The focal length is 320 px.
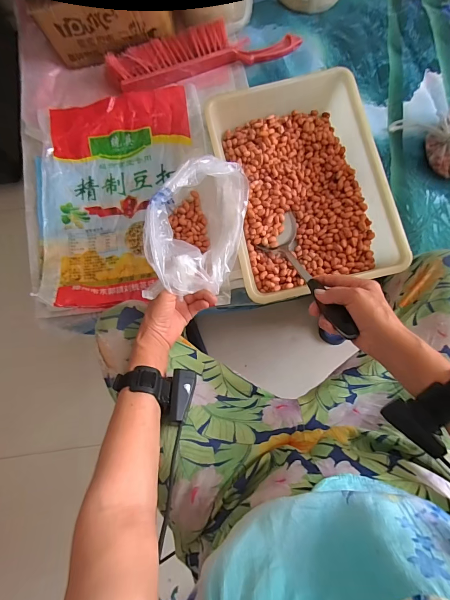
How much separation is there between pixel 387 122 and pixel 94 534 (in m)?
0.79

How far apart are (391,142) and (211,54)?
0.40m

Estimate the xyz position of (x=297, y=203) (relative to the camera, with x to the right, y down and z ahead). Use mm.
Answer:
(136, -180, 590)

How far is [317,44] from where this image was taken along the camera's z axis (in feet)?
2.14

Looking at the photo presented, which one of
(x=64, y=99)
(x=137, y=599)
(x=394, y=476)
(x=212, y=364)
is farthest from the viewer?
(x=64, y=99)

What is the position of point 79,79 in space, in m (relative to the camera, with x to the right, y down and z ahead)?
(-0.311, -0.472, 0.674)

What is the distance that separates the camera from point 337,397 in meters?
0.44

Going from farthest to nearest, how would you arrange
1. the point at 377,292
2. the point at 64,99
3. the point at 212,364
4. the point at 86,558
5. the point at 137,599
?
the point at 64,99, the point at 212,364, the point at 377,292, the point at 86,558, the point at 137,599

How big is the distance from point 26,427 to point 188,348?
5.005ft

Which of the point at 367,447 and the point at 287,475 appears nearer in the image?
the point at 287,475

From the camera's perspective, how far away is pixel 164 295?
445 mm

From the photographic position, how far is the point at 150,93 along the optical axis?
0.64 meters

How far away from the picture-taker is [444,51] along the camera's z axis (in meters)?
0.65

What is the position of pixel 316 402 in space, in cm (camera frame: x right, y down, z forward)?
(12.8, 14.5, 44.4)

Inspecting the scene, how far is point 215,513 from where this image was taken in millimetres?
386

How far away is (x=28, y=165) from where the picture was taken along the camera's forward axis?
65.9 centimetres

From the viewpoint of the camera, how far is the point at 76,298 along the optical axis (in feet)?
1.84

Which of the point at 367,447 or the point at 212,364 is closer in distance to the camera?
the point at 367,447

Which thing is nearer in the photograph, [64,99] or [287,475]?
[287,475]

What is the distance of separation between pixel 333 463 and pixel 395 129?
624 millimetres

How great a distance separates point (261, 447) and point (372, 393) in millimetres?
174

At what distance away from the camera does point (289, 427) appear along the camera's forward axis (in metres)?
0.44

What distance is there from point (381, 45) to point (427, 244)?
43.8 cm
